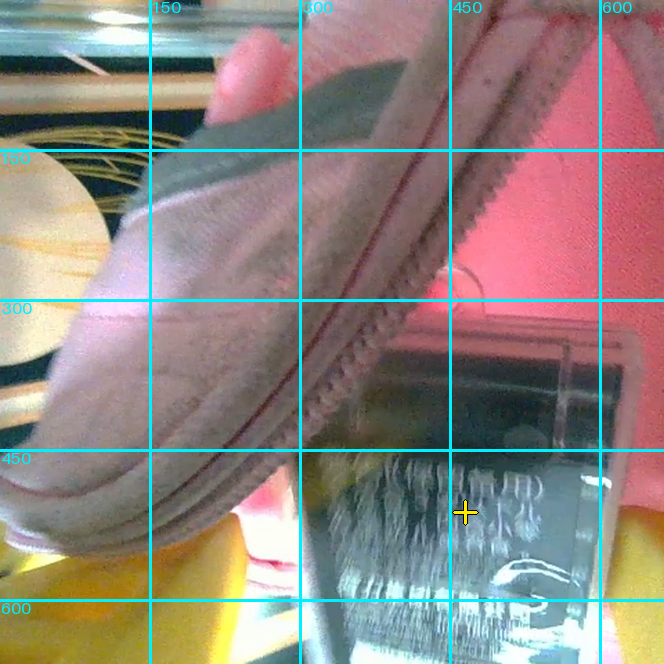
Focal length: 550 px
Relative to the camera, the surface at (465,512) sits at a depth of 8 centimeters.
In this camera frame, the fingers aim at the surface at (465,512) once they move up.
